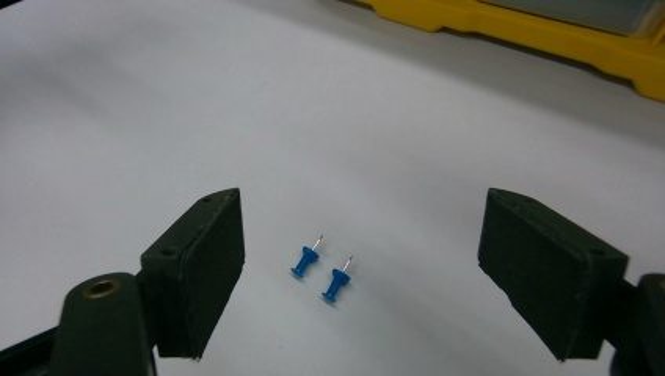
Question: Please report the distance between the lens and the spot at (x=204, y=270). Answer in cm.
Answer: 7.3 cm.

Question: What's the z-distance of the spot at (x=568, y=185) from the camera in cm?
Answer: 17.5 cm.

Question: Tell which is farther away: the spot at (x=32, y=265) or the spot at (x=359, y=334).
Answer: The spot at (x=32, y=265).

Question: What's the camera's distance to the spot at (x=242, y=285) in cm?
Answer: 15.9 cm.

